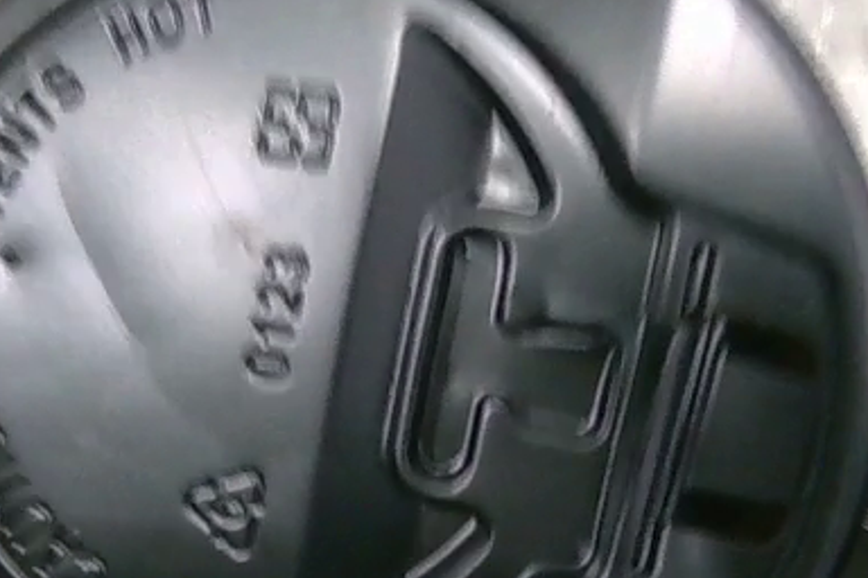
Under 10 centimetres from my fingertips to the takeout coffee at (x=365, y=292)?
[a] Yes
[b] No

[a] Yes

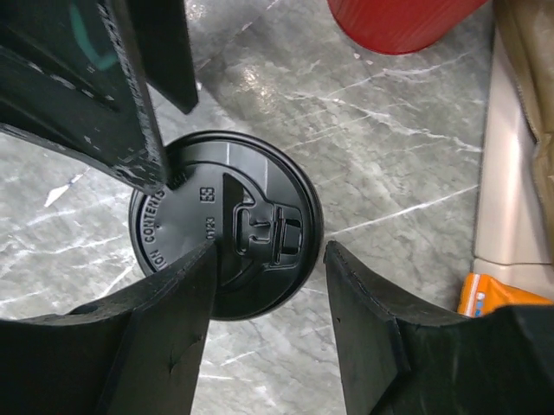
Under 4.2 centimetres from my fingertips to the lid at (x=227, y=232)?
[a] Yes
[b] No

[a] Yes

